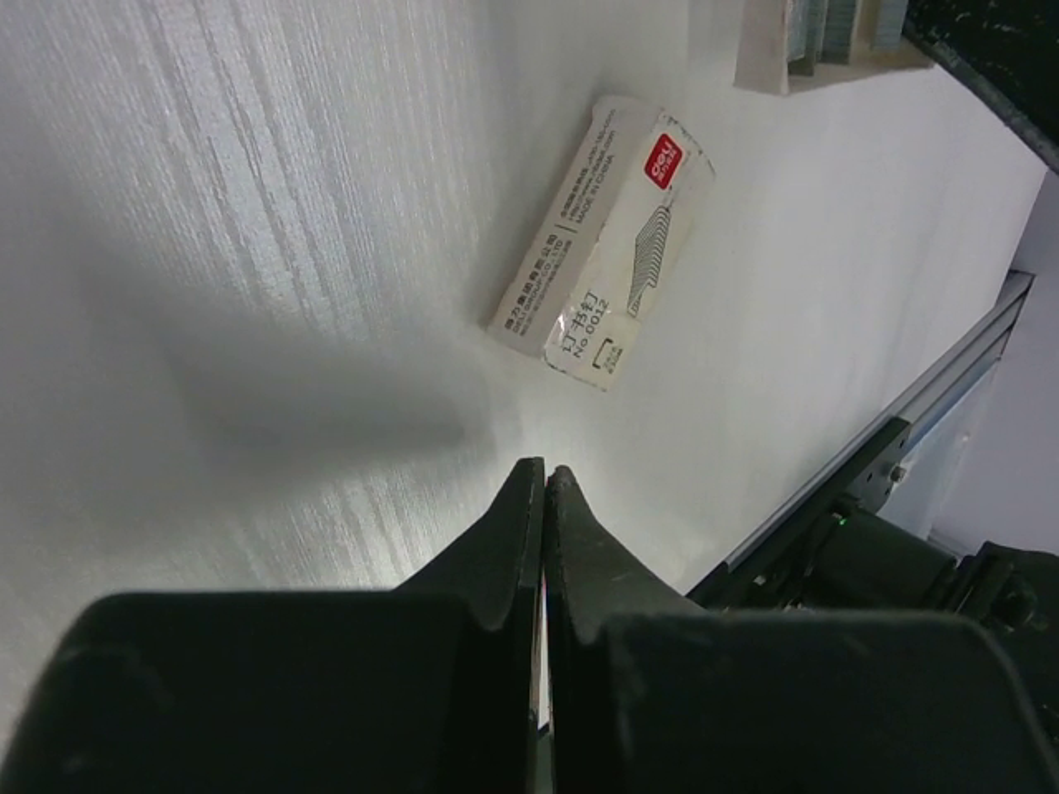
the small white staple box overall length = 5.2 cm
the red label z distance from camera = 12.7 cm
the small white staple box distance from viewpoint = 12.6 cm
